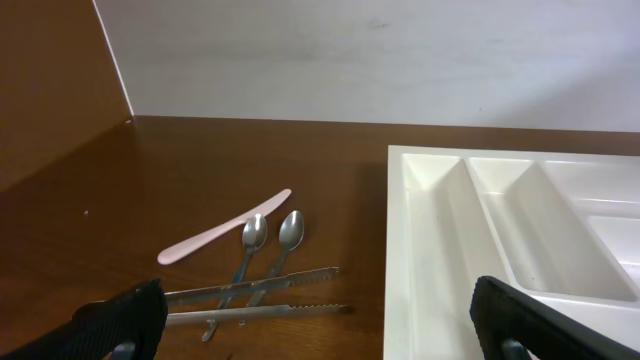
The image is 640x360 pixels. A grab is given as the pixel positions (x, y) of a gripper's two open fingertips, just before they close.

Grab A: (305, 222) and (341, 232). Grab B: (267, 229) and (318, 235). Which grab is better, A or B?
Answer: B

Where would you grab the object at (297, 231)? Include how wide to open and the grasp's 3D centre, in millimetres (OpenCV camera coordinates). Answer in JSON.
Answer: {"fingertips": [[275, 227], [310, 236]], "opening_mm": 43, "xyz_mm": [-31, 56, 359]}

